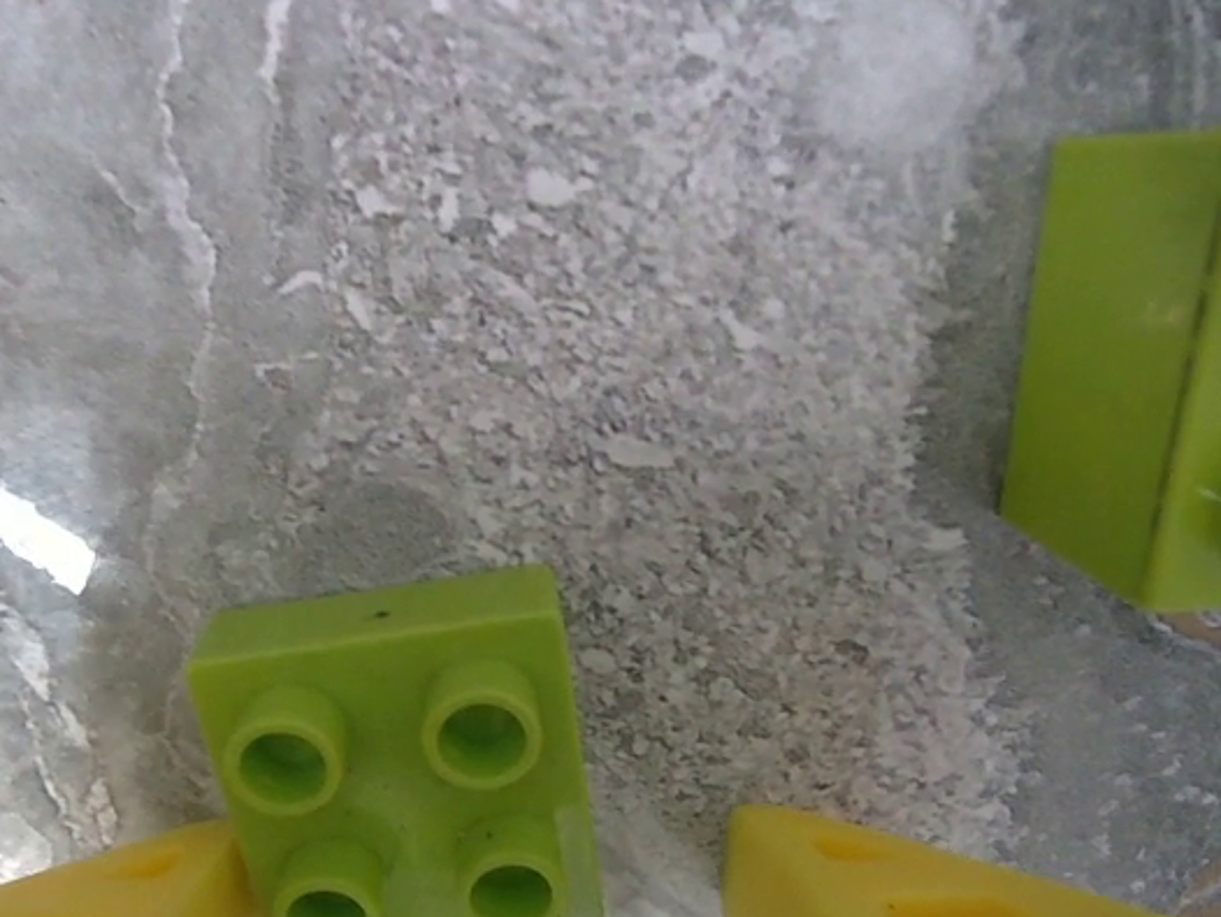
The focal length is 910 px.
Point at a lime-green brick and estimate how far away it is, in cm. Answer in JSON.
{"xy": [393, 737], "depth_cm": 7.6}
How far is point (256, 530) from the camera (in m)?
0.080
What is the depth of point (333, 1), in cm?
6.5
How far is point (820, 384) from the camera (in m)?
0.076
